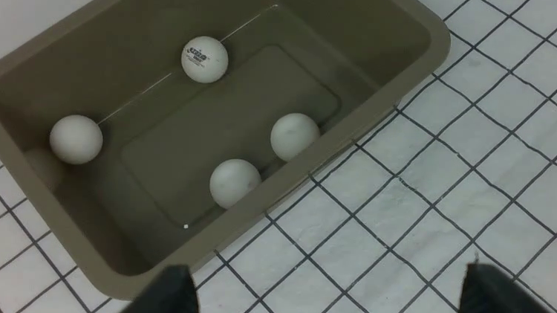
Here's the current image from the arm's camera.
Prompt: please estimate depth for the plain ball @ 75,133
Give it in centimetres. A rough figure will do. Tell me briefly.
Response: Roughly 54 cm from the viewpoint.

Prompt: Grasp planning: width of the plain ball @ 75,133? Give it in centimetres. A rough figure will do. Tell me briefly.
Response: Around 4 cm across.

